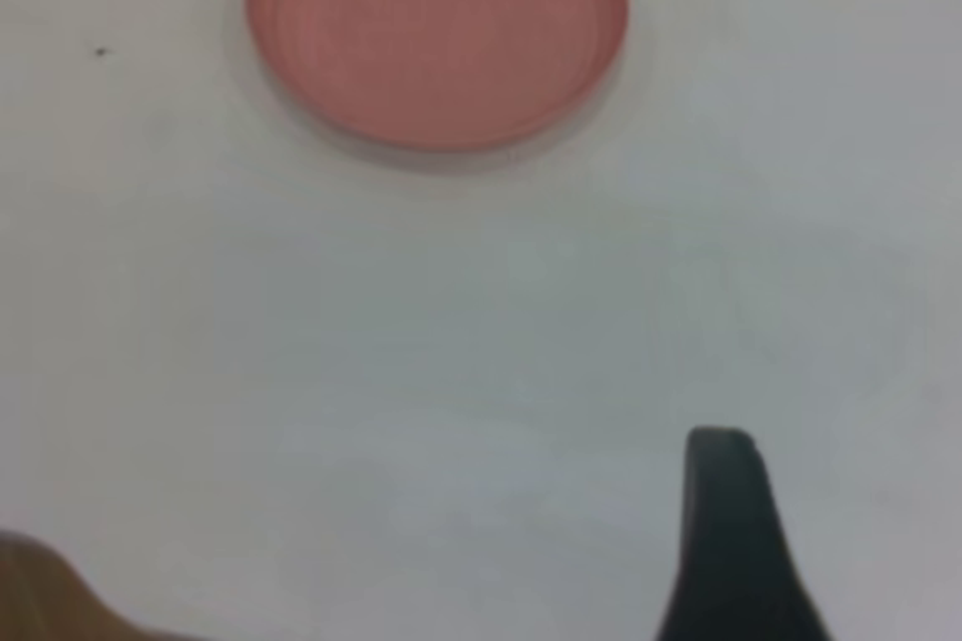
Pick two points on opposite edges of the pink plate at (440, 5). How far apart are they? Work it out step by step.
Physical size ≈ 20.5 cm
Opposite edges: (248, 6), (627, 6)
Size in pixels = 627 − 248 = 379 px
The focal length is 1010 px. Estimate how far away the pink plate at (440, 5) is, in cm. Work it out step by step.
Depth = focal length × physical size ÷ size in pixels = 1010 × 20.5 ÷ 379 = 54.6 cm
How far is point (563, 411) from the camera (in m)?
0.453
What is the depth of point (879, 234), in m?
0.514
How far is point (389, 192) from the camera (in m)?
0.506
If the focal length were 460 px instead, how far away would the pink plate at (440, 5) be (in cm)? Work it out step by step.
Depth = focal length × physical size ÷ size in pixels = 460 × 20.5 ÷ 379 = 24.9 cm
